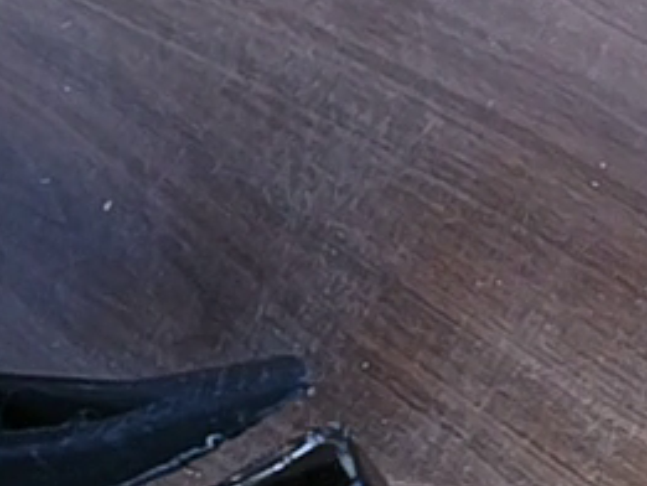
pixel (x=477, y=23) z-depth: 367 mm.
pixel (x=487, y=60) z distance from camera: 361 mm.
est. distance pixel (x=578, y=482) to pixel (x=514, y=435): 32 mm.
nearer item, pixel (x=578, y=482) vs pixel (x=373, y=189): Pixel (x=578, y=482).
d(pixel (x=373, y=189), pixel (x=536, y=169)): 70 mm.
